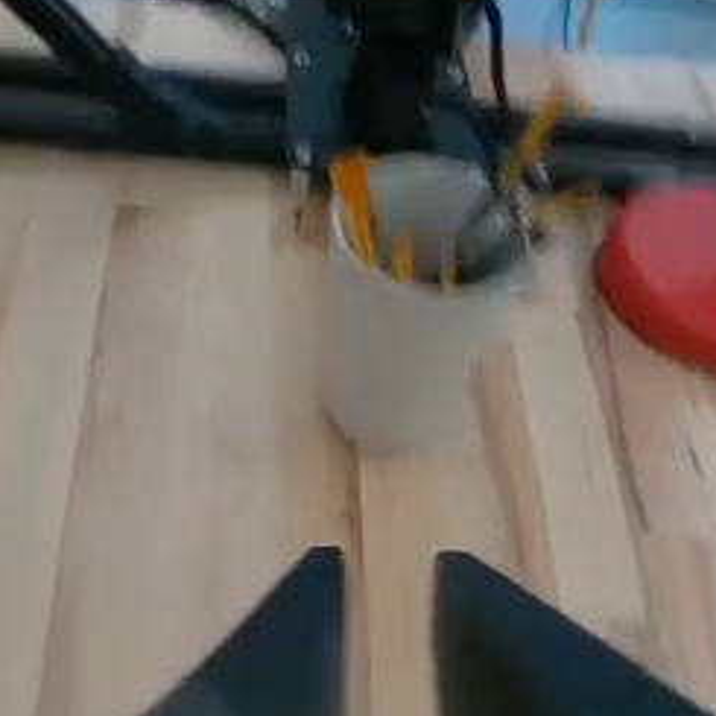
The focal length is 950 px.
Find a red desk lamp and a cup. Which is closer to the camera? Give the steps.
Red desk lamp: at (714, 273), depth ≈ 55.4 cm
Cup: at (410, 337), depth ≈ 39.6 cm
Compare the depths: 39.6 < 55.4
Closer: cup
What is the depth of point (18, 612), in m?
0.404
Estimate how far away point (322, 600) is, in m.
0.089
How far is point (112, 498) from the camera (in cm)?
44.2
